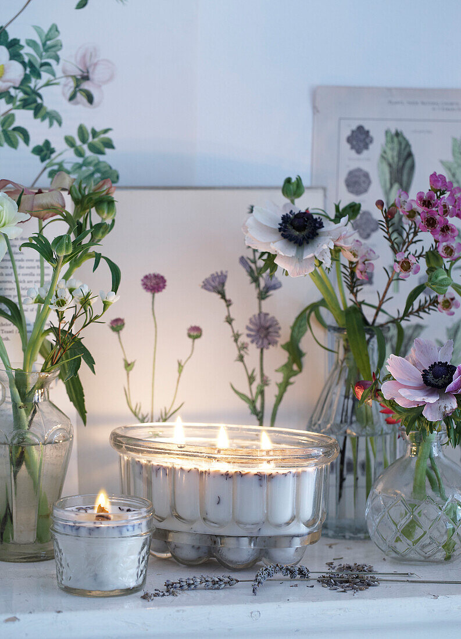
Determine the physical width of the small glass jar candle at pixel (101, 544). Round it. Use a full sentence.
Measured across, the small glass jar candle at pixel (101, 544) comes to 6 cm.

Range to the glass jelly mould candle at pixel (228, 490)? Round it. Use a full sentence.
Looking through the camera, the glass jelly mould candle at pixel (228, 490) is about 65 cm away.

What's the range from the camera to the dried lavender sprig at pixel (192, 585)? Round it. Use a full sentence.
The z-distance from the camera to the dried lavender sprig at pixel (192, 585) is 63 cm.

